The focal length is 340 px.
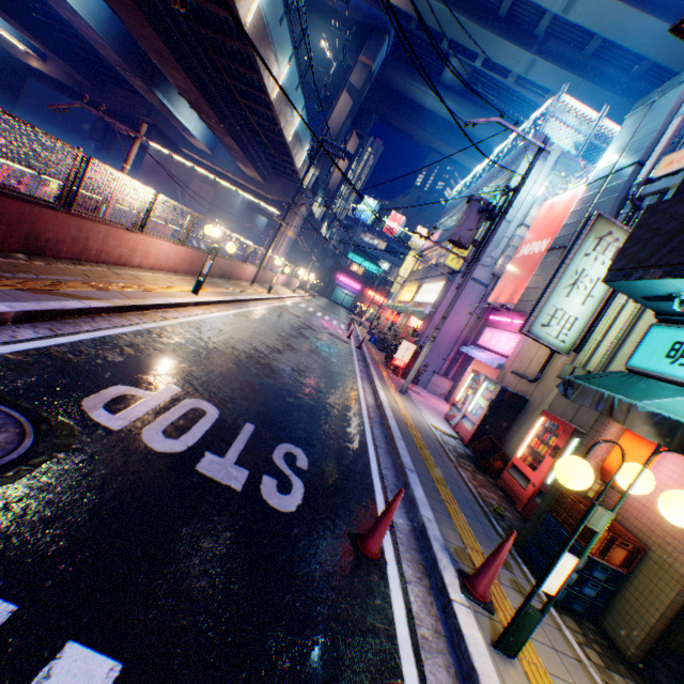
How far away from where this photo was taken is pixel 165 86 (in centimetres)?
2277

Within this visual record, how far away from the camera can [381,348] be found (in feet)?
76.0

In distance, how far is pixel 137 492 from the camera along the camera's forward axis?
123 inches

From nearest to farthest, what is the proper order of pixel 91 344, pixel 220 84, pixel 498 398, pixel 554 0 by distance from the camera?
pixel 91 344
pixel 498 398
pixel 220 84
pixel 554 0

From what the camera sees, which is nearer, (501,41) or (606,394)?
(606,394)

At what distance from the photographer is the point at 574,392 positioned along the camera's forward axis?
4.93m

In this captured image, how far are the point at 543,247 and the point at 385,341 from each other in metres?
11.6

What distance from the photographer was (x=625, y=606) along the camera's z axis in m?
4.38

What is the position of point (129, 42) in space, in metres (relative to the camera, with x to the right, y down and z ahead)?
(-11.75, -16.60, 18.94)

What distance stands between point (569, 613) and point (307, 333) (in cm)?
1302

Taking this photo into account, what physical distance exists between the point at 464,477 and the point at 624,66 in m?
31.5

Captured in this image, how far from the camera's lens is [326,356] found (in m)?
13.3

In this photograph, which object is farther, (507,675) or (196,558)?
(507,675)

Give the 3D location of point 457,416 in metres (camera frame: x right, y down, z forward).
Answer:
(3.85, 2.47, 11.37)

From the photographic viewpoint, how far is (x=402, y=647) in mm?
2992

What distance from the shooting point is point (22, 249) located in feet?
21.1

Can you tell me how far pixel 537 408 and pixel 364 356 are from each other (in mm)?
9253

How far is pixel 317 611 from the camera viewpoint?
2.90m

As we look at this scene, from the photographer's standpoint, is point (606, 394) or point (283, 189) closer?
point (606, 394)

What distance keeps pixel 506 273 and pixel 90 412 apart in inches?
619

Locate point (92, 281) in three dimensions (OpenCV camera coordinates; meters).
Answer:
(-5.22, -1.26, 7.15)

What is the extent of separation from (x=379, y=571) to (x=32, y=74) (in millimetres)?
50120

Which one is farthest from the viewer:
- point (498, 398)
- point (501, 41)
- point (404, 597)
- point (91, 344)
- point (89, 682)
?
point (501, 41)
